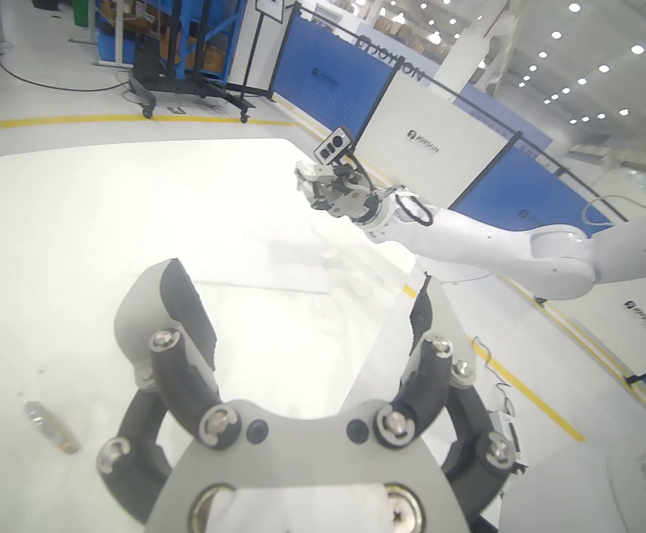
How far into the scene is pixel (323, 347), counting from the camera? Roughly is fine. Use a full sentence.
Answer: Pixel (323, 347) lies at roughly 36cm from the camera.
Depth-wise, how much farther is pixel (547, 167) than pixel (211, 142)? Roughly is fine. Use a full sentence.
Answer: Pixel (547, 167) sits deeper in the scene than pixel (211, 142), by 160cm.
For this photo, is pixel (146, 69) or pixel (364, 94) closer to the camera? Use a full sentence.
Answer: Comparing pixel (146, 69) and pixel (364, 94), the smaller distance from the camera belongs to pixel (146, 69).
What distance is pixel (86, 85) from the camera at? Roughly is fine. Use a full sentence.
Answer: Pixel (86, 85) lies at roughly 173cm from the camera.
